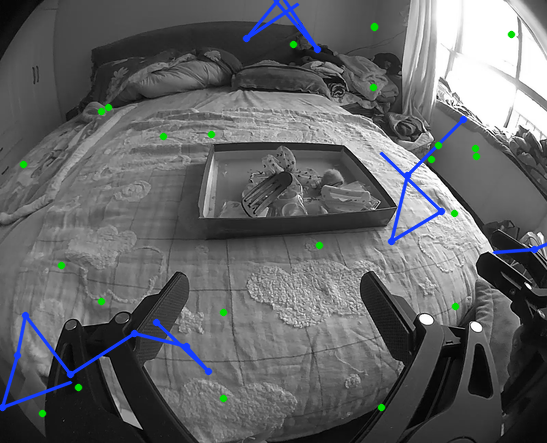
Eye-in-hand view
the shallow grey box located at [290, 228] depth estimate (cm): 28.3
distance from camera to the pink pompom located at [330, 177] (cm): 35.4
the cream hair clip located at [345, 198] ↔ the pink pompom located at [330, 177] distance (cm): 6.7
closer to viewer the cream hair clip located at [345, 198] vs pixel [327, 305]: pixel [327, 305]
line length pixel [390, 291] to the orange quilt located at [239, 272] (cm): 20.1
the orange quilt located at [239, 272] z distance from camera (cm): 24.1
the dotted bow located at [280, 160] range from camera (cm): 37.7
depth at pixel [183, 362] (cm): 16.1
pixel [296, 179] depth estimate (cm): 35.2
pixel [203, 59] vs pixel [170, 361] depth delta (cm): 83.4
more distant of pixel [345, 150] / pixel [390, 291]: pixel [345, 150]
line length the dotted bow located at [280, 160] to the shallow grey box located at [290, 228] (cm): 15.3
